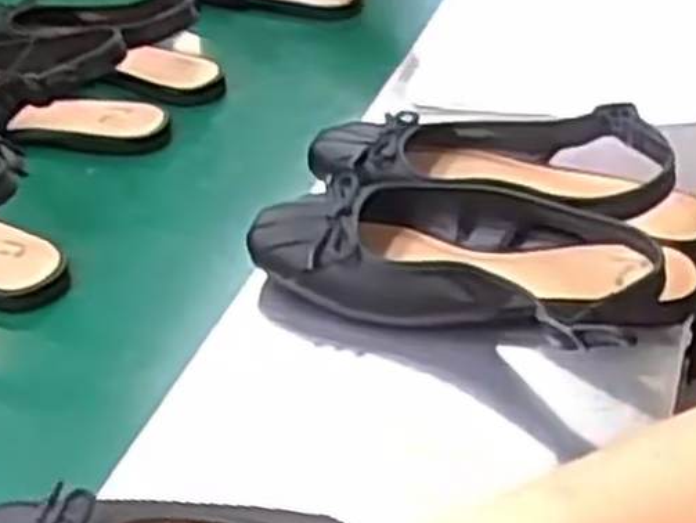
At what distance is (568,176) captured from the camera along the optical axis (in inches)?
26.86

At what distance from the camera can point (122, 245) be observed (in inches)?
28.97

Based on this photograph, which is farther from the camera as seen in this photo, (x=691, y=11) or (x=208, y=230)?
(x=691, y=11)

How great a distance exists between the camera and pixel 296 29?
102.7cm

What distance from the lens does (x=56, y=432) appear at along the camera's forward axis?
600 millimetres

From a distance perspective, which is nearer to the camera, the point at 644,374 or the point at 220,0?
the point at 644,374

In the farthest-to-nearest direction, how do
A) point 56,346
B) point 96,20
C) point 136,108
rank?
point 96,20
point 136,108
point 56,346

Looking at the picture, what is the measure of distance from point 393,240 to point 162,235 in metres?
0.184

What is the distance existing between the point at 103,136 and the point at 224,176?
107mm

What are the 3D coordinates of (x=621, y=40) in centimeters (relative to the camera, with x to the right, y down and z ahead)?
(27.6, -22.3, 109.2)

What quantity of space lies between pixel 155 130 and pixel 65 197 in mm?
88

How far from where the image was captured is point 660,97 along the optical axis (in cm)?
115.4

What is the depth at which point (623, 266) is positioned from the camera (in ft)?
1.942

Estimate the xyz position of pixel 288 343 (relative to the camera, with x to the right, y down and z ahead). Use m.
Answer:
(-0.033, 0.046, 0.618)

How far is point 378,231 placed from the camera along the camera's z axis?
649mm

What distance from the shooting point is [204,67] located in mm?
885

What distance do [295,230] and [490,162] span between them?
154 mm

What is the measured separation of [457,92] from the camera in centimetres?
116.2

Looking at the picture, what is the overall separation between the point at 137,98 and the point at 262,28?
0.208m

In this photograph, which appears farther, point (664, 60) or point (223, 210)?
point (664, 60)

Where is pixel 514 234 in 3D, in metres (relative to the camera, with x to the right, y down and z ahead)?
(0.095, -0.015, 0.625)

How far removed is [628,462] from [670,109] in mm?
882

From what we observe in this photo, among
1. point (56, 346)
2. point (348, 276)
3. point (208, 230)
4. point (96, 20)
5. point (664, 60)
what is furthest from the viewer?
point (664, 60)
